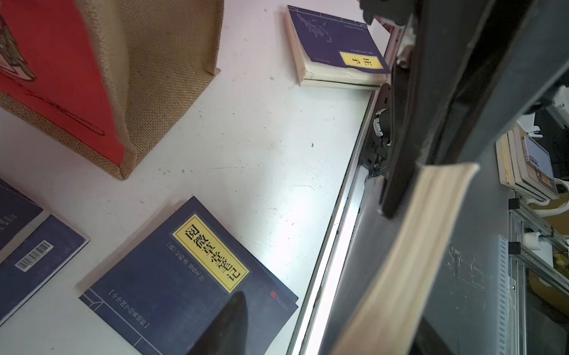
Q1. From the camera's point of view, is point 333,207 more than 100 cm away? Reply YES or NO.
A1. NO.

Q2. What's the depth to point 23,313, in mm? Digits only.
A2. 268

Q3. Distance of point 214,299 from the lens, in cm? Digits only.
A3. 32.6

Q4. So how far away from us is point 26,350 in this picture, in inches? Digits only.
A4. 10.4

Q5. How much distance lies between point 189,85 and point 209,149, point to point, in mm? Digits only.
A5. 82

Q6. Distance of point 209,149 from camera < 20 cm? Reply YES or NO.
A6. NO.

